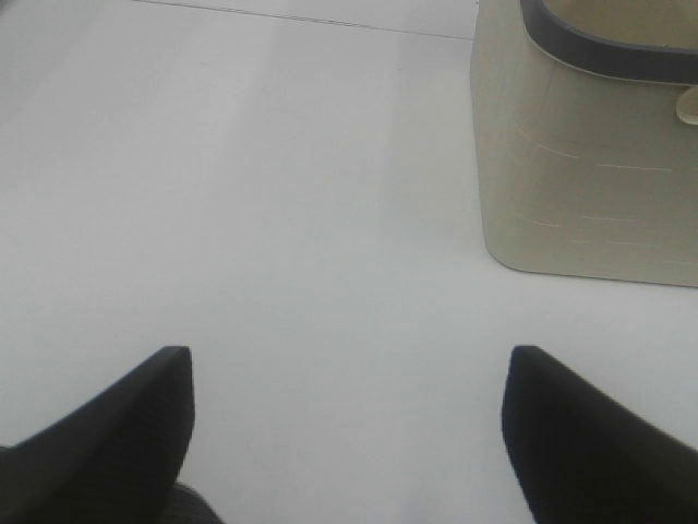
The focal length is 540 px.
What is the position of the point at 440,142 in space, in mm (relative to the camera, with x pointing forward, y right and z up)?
(551, 92, 102)

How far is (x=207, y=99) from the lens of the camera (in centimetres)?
58.1

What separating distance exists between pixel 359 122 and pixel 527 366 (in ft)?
1.586

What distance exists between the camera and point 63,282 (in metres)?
0.423

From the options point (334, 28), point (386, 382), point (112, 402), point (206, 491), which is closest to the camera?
point (112, 402)

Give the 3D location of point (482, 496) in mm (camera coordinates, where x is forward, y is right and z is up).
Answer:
(333, 81, -153)

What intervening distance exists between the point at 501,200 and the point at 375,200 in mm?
122

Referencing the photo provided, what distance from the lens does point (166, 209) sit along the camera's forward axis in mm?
477

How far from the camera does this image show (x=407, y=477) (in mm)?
339

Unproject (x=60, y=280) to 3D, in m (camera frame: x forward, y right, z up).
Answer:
(0.425, -0.223, -0.028)

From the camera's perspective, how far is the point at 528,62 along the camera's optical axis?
33.0 cm

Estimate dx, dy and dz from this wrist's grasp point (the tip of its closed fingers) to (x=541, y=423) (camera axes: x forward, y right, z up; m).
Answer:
(-0.018, 0.036, -0.002)

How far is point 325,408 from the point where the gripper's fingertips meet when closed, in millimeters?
258

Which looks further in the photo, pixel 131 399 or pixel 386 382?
pixel 386 382

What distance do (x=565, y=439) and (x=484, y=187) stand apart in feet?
1.295

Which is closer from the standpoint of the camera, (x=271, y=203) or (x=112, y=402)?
(x=112, y=402)

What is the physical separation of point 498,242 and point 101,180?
35.2 centimetres

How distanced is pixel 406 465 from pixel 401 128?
1.117 feet

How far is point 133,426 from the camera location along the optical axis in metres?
0.089

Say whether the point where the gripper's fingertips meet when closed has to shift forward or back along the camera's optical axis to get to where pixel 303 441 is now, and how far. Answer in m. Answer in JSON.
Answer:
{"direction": "forward", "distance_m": 0.230}

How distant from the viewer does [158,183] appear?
49.6 cm

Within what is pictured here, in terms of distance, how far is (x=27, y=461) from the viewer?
0.073m

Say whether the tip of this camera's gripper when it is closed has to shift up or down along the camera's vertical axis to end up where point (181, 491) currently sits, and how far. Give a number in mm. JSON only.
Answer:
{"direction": "down", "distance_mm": 114}

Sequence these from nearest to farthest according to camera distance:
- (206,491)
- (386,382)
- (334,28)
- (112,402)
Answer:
(112,402), (206,491), (386,382), (334,28)

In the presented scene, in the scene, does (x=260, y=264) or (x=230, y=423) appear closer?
(x=230, y=423)

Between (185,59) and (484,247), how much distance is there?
40.5cm

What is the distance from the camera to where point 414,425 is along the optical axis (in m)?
0.360
